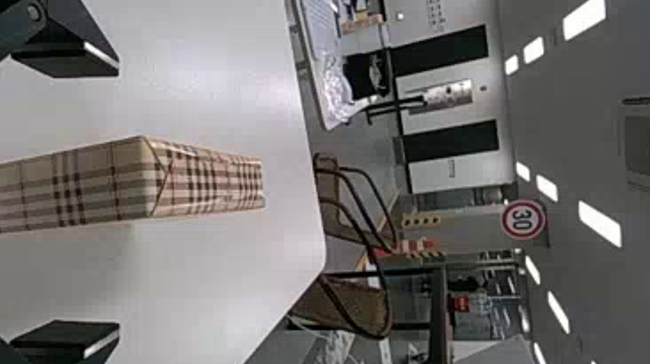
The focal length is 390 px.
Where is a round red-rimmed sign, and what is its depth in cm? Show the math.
Location: (524, 221)
Opposite edges: (523, 199), (523, 238)
Apparent span = 238 - 199 = 39 px
Actual span ≈ 47.1 cm
Depth = focal length × actual span / apparent span = 390 × 47.1 / 39 = 471.0 cm
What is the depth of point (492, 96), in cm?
962.8
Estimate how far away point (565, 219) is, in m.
5.978
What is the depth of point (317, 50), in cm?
116.0
